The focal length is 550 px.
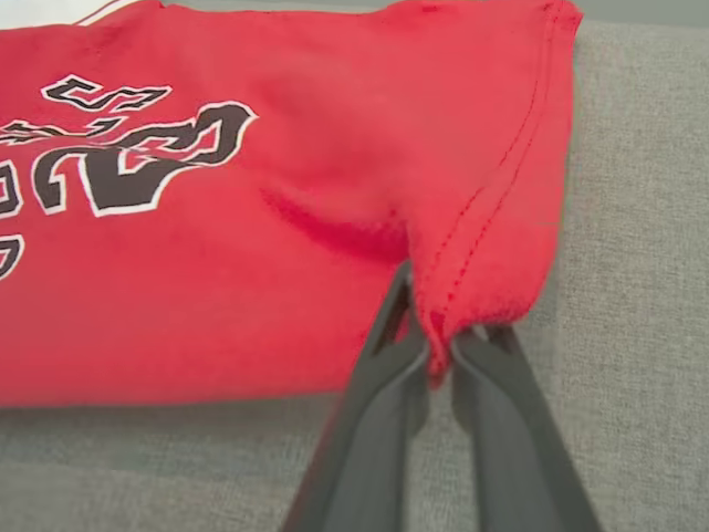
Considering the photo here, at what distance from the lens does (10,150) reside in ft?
0.92

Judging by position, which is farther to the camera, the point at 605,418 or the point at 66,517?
the point at 66,517

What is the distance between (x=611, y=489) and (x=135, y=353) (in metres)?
0.16

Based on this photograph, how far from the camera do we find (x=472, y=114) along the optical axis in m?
0.22

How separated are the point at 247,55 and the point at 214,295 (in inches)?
6.01

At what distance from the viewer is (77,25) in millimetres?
339

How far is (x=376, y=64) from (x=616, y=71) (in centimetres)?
12.6

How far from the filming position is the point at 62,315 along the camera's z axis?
0.21 meters

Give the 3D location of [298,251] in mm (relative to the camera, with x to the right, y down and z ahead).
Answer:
(-20, -6, 207)

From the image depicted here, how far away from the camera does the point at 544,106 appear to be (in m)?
0.22

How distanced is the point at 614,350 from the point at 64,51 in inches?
13.13

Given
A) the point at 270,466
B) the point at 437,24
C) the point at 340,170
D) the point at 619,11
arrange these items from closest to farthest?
the point at 270,466 → the point at 340,170 → the point at 437,24 → the point at 619,11

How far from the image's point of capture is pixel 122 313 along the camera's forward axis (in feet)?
0.68

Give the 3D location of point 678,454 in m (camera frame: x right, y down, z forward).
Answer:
(0.105, 0.061, 0.168)

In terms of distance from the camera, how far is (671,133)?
0.23 metres

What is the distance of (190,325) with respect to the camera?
0.638ft

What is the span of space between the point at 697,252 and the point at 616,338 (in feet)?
0.17

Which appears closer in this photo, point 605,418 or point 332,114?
point 605,418

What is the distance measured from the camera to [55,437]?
0.704 ft

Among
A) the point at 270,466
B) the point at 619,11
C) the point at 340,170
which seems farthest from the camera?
the point at 619,11

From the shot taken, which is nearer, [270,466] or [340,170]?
[270,466]

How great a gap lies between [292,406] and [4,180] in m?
0.18

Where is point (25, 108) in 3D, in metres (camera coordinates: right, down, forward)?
(-0.174, -0.084, 0.304)
